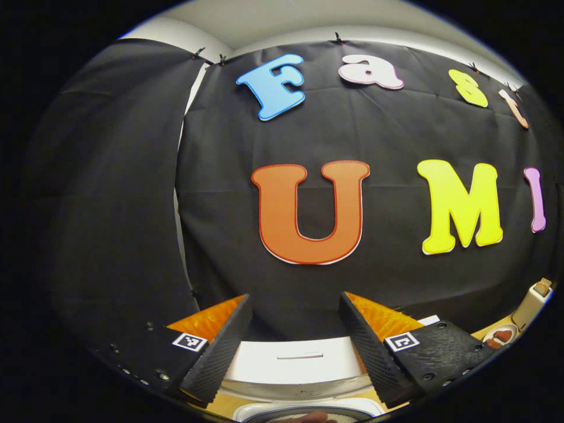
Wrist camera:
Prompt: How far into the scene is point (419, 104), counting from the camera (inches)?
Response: About 14.1 inches.

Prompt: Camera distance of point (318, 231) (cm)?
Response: The depth is 44.7 centimetres.

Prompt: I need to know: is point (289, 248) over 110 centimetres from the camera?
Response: No.

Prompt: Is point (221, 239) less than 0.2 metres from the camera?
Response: No.

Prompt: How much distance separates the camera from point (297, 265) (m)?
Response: Around 0.445 metres.

